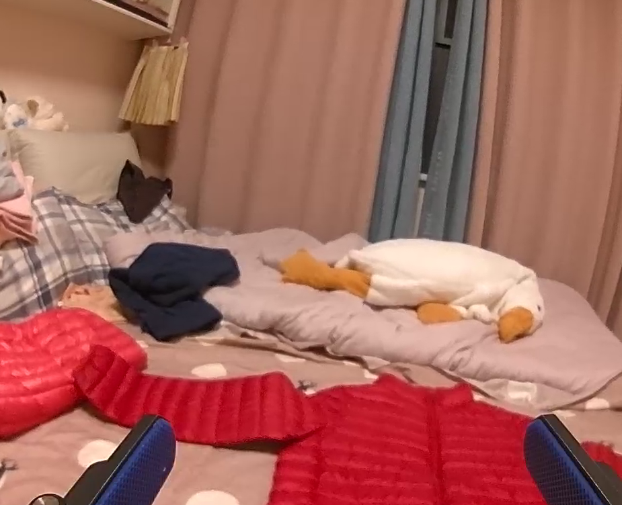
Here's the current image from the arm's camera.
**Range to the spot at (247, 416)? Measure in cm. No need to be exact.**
56 cm

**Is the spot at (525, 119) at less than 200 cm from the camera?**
yes

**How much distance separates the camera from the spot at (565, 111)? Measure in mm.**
1317 mm

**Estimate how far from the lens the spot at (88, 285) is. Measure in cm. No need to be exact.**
104 cm

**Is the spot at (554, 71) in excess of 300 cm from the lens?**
no

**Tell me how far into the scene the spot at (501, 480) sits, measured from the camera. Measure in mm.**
453 mm

